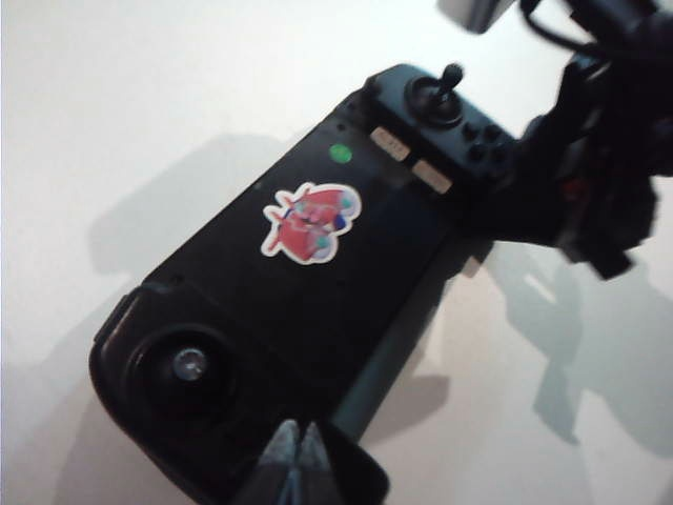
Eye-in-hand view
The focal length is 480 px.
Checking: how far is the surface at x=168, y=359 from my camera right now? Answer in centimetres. Maybe 14.5 centimetres.
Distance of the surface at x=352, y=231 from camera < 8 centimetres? no
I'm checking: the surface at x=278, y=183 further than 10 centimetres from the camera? yes
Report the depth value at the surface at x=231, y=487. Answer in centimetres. 13.6 centimetres or so.
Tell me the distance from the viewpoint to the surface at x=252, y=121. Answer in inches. Close to 9.4 inches.
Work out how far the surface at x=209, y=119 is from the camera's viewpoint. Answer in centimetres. Somewhere near 23.0 centimetres.
